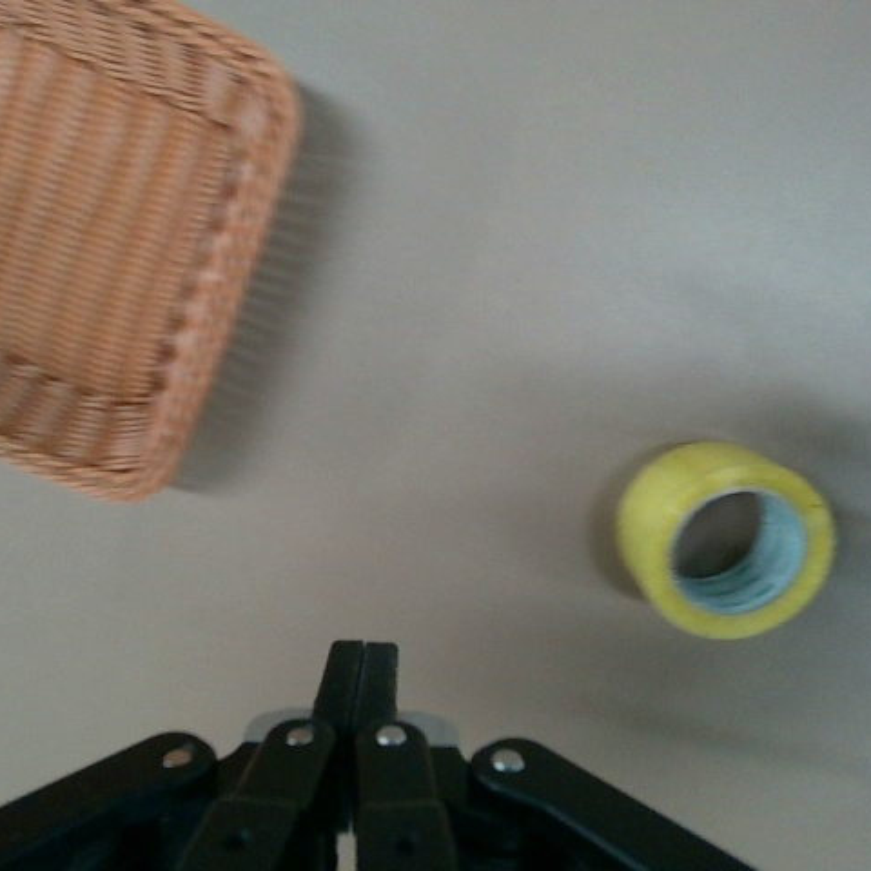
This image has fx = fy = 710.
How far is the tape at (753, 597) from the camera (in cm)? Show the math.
True size ≈ 12.1 cm
Edge pixels: (625, 494), (816, 589)
Apparent size = √((816 − 625)² + (589 − 494)²) = 213 px
Depth = focal length × true size / apparent size = 710 × 12.1 / 213 = 40.3 cm
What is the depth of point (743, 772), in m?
0.488
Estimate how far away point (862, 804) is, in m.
0.490
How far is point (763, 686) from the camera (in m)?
0.473
